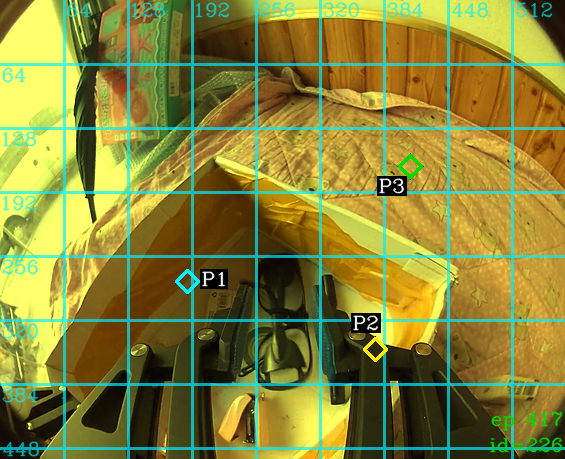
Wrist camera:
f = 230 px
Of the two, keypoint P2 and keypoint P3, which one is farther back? I think keypoint P3.
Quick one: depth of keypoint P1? Somewhere near 25.0 centimeters.
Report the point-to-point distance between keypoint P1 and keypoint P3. Best guess: 35.5 centimeters.
